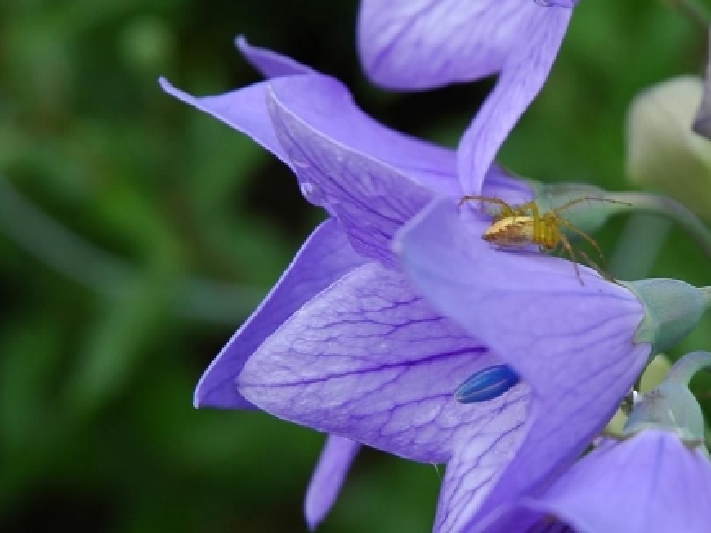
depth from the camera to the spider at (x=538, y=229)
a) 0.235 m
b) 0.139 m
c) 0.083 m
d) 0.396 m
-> a)
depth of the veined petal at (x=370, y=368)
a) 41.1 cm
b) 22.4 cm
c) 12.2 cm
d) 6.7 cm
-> b)
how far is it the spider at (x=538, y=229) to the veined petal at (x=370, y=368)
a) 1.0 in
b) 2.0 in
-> a)
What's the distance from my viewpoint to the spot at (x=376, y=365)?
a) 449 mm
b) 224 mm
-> b)
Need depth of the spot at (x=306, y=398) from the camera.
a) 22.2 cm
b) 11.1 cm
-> a)
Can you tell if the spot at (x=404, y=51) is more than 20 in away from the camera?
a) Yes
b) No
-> b)
